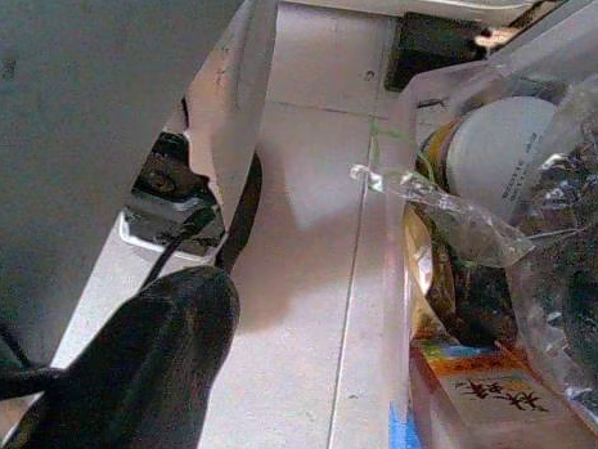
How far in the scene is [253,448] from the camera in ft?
1.93

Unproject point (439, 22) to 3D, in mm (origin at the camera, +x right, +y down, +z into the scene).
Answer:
(135, -194, 502)

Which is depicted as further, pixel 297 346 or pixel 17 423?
pixel 297 346

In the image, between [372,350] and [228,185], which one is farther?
[372,350]

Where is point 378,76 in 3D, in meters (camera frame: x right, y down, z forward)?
(0.085, -0.157, 0.559)

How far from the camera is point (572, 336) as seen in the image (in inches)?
3.93

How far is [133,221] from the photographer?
49.8cm

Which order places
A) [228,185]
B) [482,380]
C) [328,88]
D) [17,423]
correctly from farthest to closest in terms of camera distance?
1. [328,88]
2. [228,185]
3. [482,380]
4. [17,423]

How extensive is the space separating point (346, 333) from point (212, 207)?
0.24 metres

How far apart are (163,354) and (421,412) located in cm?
28.3

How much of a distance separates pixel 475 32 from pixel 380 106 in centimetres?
12.2

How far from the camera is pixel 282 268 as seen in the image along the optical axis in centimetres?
58.7

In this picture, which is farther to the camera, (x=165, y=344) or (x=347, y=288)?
(x=347, y=288)

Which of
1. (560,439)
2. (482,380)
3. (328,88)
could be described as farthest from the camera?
(328,88)

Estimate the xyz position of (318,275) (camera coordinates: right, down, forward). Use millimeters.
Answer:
(22, 58, 587)

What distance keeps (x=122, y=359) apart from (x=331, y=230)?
1.711 feet

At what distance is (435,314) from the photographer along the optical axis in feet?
1.06

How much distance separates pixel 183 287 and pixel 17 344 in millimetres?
32

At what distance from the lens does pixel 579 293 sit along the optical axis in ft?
0.31

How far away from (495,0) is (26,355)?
0.48 meters

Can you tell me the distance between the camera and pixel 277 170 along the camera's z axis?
582mm

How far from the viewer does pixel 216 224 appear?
1.594 feet

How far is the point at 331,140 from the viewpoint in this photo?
22.82 inches
